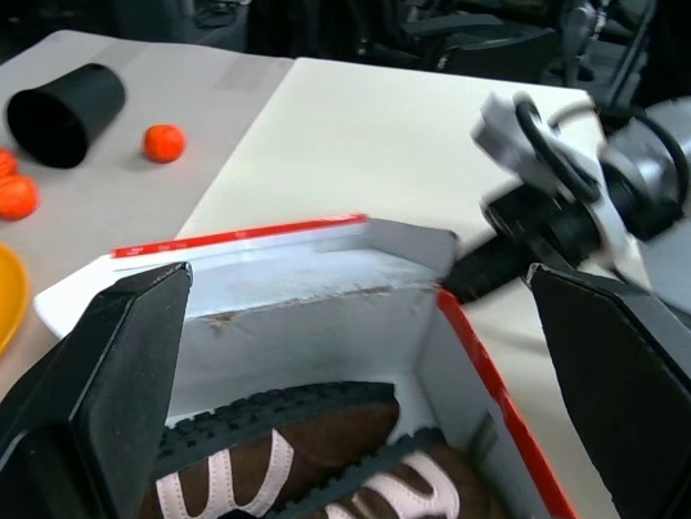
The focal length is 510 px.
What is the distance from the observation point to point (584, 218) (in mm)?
283

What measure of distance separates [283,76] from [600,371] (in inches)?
25.79

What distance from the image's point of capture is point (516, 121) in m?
0.28

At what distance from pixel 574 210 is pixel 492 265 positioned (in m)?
0.05

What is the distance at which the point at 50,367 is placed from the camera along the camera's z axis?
0.206ft

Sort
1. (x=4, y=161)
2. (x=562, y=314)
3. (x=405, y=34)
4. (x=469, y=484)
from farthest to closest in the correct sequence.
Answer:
(x=405, y=34) > (x=4, y=161) > (x=469, y=484) > (x=562, y=314)

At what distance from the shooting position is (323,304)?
0.28 m

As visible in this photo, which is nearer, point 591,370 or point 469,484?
point 591,370

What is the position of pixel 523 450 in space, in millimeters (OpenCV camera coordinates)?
(77, 84, 224)

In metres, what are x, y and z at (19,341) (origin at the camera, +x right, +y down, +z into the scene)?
(-0.226, 0.057, 0.337)

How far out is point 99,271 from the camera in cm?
30.6

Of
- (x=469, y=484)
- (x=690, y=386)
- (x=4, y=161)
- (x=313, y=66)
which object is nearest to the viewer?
(x=690, y=386)

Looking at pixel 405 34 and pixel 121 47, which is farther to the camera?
pixel 405 34

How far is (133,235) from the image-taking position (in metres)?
0.43

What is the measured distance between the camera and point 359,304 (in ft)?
0.94

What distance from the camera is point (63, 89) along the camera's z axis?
0.46m

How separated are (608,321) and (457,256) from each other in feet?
0.76

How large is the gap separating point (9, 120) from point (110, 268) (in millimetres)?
286

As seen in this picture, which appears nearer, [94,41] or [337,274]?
[337,274]

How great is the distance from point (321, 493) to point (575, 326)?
16.8 centimetres

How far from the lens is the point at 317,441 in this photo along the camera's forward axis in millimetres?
242

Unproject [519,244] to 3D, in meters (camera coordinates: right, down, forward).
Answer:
(0.099, -0.009, 0.295)

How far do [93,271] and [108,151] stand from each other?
0.856ft
